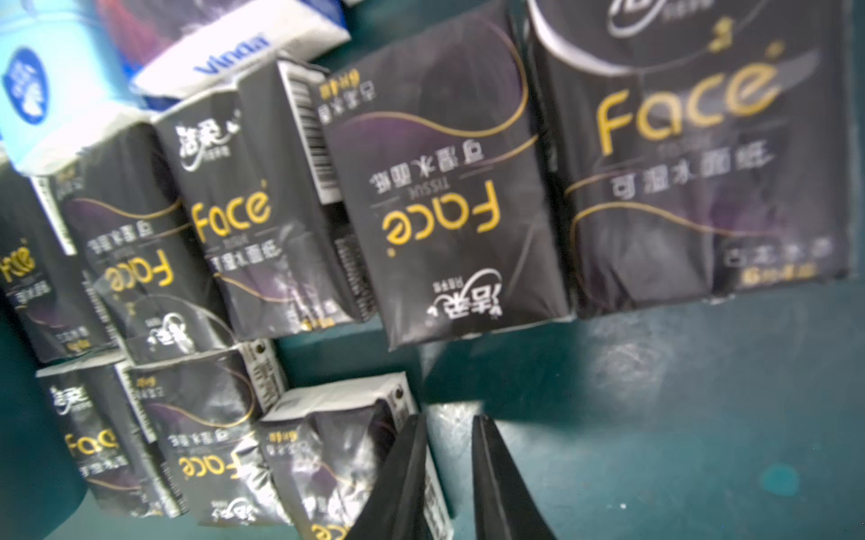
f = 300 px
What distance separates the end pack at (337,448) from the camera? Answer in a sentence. The distance between the camera and the end pack at (337,448) comes out to 9 cm.
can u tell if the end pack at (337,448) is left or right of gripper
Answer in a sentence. With the gripper as reference, the end pack at (337,448) sits to the left.
